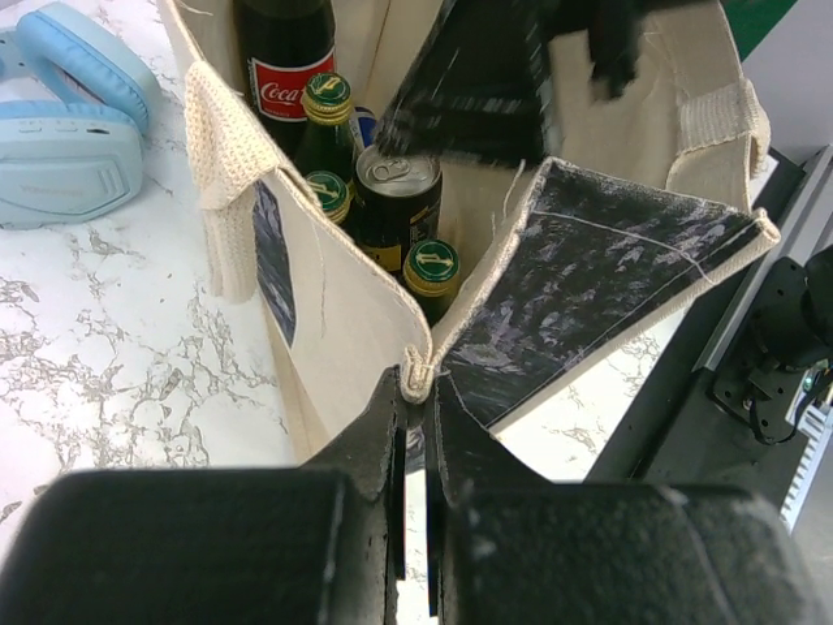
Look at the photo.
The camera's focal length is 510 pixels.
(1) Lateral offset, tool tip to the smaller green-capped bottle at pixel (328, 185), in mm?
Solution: Compared with the fingertips, the smaller green-capped bottle at pixel (328, 185) sits off to the side by 47mm to the left.
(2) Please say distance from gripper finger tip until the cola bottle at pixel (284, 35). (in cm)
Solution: Measured from the fingertips, the cola bottle at pixel (284, 35) is 24.6cm away.
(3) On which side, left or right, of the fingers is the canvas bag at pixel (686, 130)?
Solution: With the gripper as reference, the canvas bag at pixel (686, 130) sits to the right.
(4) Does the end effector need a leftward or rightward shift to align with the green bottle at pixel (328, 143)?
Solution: To line up with the green bottle at pixel (328, 143), the gripper must shift left.
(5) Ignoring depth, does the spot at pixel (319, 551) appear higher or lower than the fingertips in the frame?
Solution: In the frame, the spot at pixel (319, 551) appears lower than the fingertips.
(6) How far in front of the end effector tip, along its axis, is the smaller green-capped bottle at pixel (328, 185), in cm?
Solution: Counting only the direction the gripper points, the smaller green-capped bottle at pixel (328, 185) is ahead of the jaw tips by 13.8cm.
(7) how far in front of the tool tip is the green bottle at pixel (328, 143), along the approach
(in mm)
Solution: Measured along the approach axis, the fingertips are short of the green bottle at pixel (328, 143) by 197mm.
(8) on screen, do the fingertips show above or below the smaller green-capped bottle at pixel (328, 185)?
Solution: The fingertips appear below the smaller green-capped bottle at pixel (328, 185) in the 2D image.
